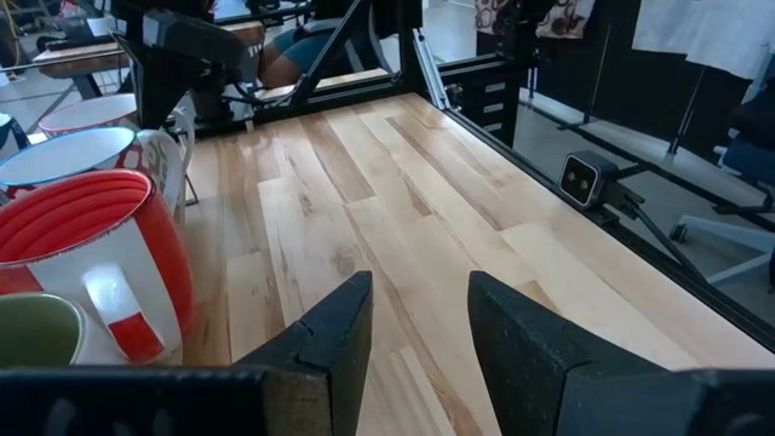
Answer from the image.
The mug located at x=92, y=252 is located 16.9 centimetres from the end effector's fingertips.
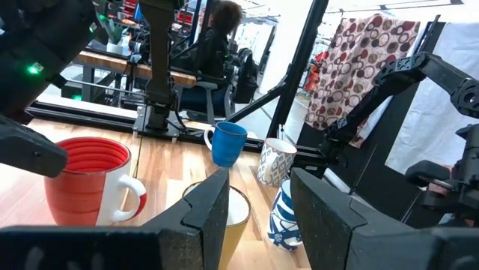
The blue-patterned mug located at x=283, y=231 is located 34.4 centimetres from the end effector's fingertips.
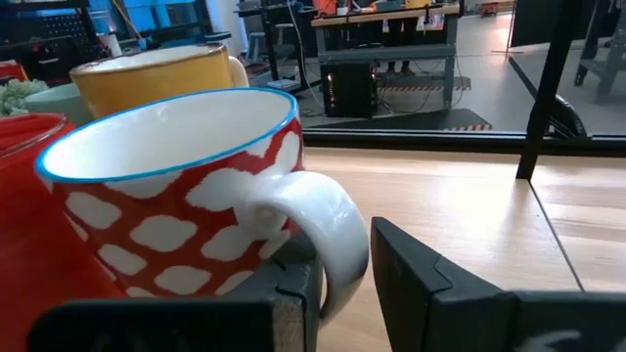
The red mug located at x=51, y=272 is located 11.9 centimetres from the end effector's fingertips.
